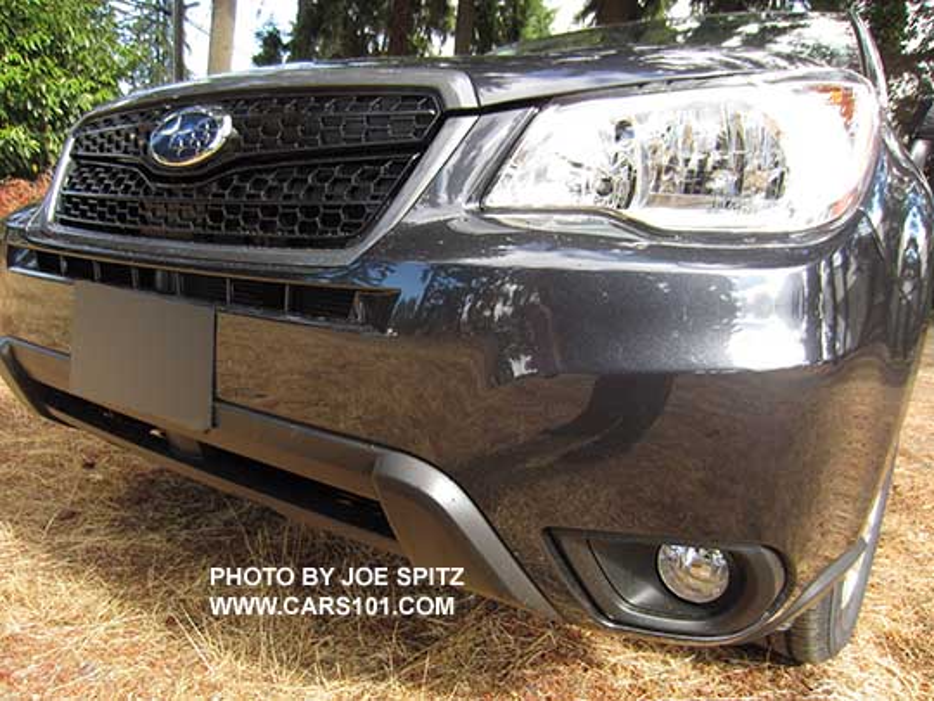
Does the round fog lamp at 694,572 fit in 0.06 m of space side to side? Yes or no?
no
How wide should I open the fingers to get around the blank license plate at 144,353, in m?
0.27 m
Now determine: the round fog lamp at 694,572 or the blank license plate at 144,353, which is farther from the camera?
the blank license plate
Which is farther out, the headlight lens at 701,158 or the black mesh grille at 255,172?
the black mesh grille
